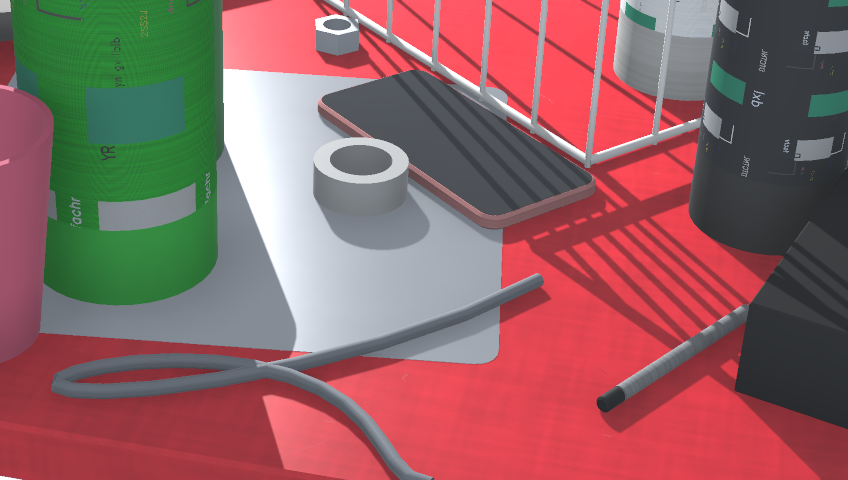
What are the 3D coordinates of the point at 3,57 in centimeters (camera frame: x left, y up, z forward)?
(24.4, 10.6, 100.6)

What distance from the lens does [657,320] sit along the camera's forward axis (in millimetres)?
805

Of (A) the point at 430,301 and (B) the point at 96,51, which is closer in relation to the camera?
(B) the point at 96,51

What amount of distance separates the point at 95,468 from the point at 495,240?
24.1 centimetres

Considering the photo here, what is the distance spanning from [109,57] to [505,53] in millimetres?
365

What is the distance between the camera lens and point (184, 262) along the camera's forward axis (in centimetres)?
79.8

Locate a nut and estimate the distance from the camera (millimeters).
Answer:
[336,34], 1022 millimeters

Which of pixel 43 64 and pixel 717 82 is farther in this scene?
pixel 717 82

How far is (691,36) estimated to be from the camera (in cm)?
97.9

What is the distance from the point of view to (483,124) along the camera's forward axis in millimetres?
945

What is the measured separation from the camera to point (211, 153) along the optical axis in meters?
0.792

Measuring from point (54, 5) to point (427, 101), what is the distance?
29.1cm

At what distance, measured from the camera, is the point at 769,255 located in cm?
85.9

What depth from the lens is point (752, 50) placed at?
81.1 centimetres

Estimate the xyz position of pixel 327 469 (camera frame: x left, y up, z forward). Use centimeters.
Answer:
(3.9, -9.3, 70.1)

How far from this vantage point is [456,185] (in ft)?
2.909

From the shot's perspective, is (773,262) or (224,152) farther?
(224,152)

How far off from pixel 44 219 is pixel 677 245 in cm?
31.4
